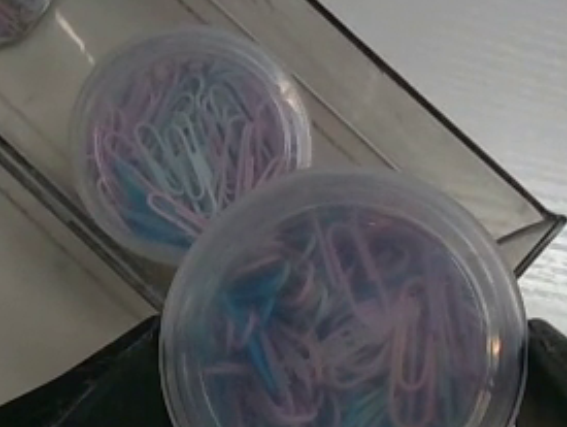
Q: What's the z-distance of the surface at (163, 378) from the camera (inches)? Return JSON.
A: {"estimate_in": 5.2}
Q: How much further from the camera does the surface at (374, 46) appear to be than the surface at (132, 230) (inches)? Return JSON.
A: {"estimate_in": 2.3}
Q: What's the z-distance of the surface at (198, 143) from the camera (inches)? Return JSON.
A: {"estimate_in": 8.0}
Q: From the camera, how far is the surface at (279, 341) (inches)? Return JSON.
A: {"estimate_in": 5.0}
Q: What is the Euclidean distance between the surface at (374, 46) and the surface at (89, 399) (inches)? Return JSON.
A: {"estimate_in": 7.2}
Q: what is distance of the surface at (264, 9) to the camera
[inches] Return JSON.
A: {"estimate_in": 9.0}
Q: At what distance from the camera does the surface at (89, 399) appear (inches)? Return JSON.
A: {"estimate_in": 4.1}
